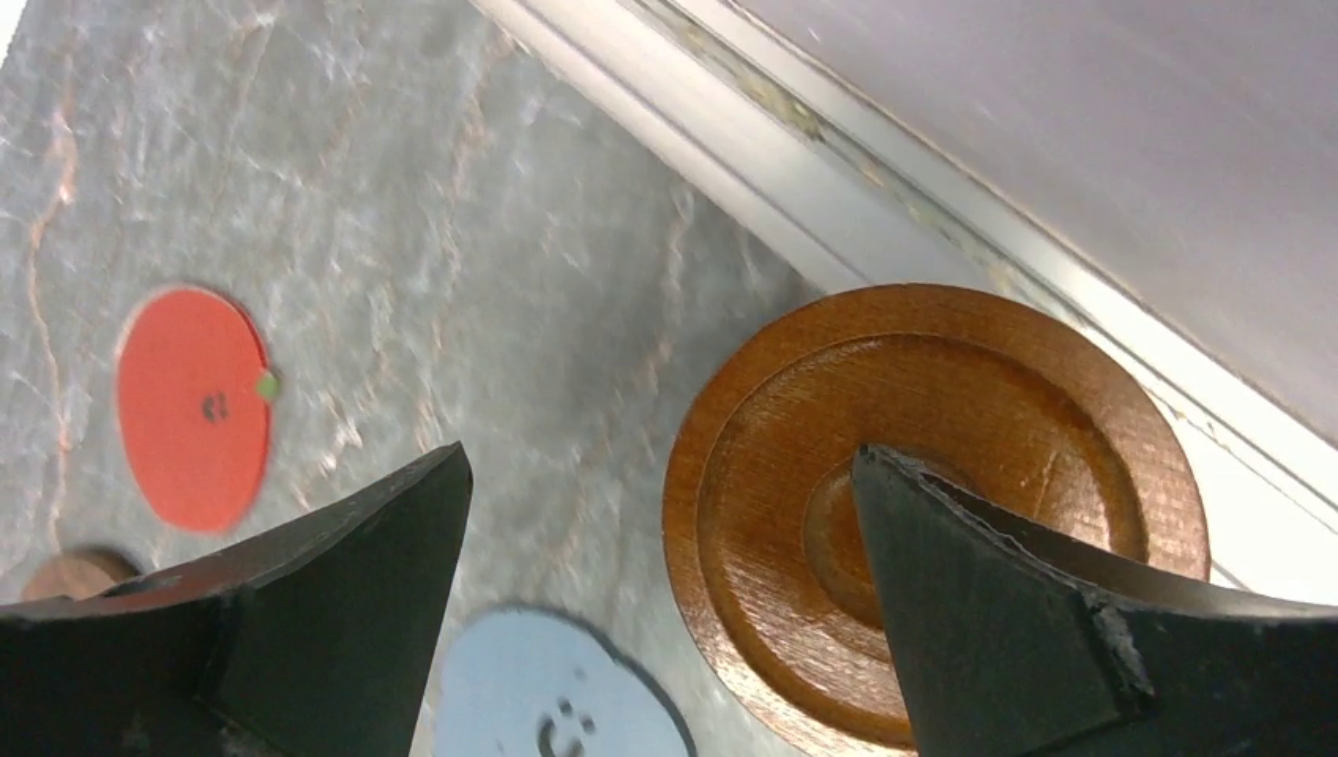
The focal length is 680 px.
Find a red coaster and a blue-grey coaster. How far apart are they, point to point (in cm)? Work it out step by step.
Red coaster: pixel (193, 409), depth ≈ 23.7 cm
Blue-grey coaster: pixel (545, 697), depth ≈ 18.9 cm
Gap across the image ≈ 15.3 cm
Depth gap = 23.7 - 18.9 = 4.8 cm
Distance = √(gap across the image² + depth gap²) = √(15.3² + 4.8²) = 16.0 cm
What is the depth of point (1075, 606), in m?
0.068
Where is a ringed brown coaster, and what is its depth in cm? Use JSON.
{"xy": [936, 371], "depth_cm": 14.2}
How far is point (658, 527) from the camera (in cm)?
17.6
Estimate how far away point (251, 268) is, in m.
0.226
